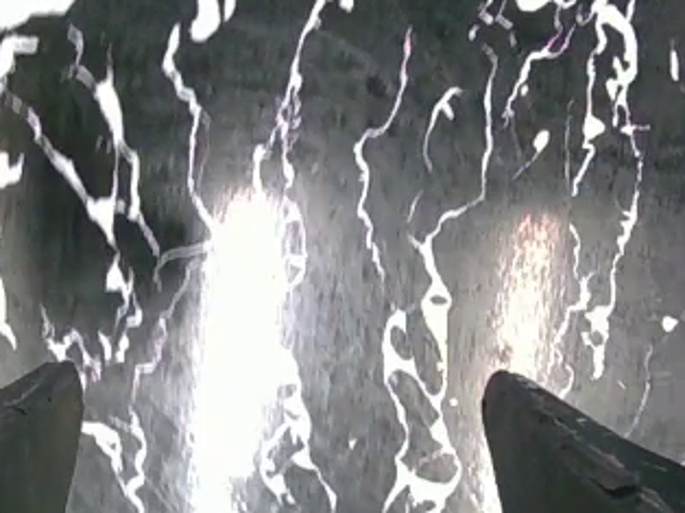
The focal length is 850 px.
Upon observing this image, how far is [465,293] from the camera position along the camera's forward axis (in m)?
0.299

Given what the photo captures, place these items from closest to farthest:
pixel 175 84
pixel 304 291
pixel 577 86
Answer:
pixel 175 84 → pixel 304 291 → pixel 577 86

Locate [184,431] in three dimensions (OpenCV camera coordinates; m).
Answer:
(-0.052, 0.057, 0.273)

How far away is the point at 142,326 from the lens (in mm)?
263

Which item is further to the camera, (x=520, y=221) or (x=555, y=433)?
(x=520, y=221)

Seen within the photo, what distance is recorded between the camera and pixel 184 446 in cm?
27.3

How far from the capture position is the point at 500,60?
0.291 m

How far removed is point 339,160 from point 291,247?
32mm

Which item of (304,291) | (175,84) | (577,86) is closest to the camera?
(175,84)

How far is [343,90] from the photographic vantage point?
27.4cm

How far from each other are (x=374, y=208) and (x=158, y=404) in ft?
0.312

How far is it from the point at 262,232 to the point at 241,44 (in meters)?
0.058

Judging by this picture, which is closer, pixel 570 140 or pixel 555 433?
pixel 555 433

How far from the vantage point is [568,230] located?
1.013ft

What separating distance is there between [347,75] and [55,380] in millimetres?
168

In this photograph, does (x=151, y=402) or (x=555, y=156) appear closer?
(x=151, y=402)

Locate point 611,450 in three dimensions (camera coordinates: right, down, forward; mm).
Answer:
(33, 24, 107)

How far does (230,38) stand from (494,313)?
0.429 feet

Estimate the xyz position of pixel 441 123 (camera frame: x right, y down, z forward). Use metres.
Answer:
(0.033, -0.044, 0.287)

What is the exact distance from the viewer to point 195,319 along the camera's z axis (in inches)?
10.58

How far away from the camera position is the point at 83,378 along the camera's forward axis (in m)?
0.260

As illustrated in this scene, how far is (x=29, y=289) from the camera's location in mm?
250

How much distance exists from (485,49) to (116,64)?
0.398ft
